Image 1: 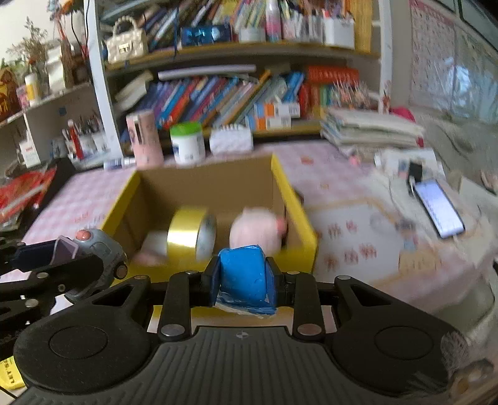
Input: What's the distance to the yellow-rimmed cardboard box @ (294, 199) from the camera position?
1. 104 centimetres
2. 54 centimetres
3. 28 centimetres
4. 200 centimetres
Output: 3.
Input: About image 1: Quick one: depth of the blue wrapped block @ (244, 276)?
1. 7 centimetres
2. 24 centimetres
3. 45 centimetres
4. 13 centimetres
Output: 4.
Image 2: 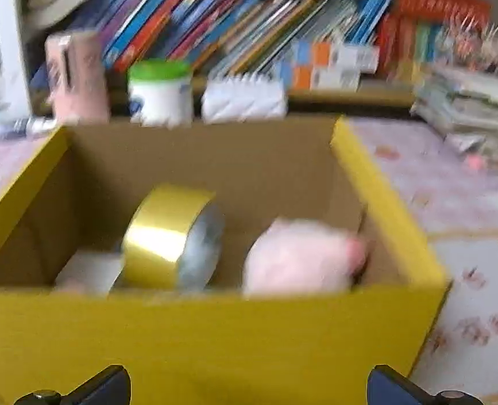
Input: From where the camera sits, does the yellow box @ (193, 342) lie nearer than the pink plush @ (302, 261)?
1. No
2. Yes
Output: 2.
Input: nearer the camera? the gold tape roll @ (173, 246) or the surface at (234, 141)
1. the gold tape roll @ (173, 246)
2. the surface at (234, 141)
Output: 1.
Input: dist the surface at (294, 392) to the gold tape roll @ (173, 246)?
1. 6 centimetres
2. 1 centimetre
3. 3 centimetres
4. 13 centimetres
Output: 4.
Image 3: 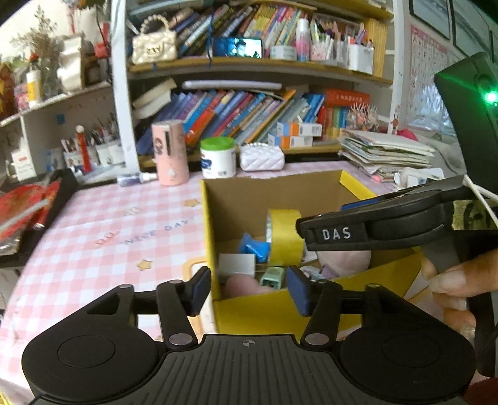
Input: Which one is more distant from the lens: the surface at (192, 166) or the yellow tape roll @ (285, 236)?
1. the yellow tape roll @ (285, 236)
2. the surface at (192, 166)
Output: 2.
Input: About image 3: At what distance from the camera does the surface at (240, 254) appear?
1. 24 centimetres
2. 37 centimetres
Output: 2.
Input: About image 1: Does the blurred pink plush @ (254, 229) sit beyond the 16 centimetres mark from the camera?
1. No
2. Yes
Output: 2.
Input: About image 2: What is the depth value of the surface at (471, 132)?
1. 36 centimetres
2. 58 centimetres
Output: 2.
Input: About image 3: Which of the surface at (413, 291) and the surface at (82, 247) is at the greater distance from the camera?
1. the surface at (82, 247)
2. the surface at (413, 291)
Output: 1.
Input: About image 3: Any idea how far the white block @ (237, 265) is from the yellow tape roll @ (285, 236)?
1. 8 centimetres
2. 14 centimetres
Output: 1.
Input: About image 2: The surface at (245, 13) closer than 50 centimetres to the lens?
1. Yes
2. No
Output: 2.
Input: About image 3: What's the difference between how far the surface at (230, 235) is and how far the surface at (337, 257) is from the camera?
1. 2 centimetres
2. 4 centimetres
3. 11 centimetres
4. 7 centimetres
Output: 3.
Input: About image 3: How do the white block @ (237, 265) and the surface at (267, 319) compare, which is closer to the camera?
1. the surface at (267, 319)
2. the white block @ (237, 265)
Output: 1.
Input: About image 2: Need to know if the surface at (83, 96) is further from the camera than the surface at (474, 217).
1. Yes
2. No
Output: 1.
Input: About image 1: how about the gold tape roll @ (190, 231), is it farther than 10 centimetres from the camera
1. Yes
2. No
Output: 1.
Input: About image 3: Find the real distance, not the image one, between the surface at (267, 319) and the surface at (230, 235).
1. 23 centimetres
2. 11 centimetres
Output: 1.
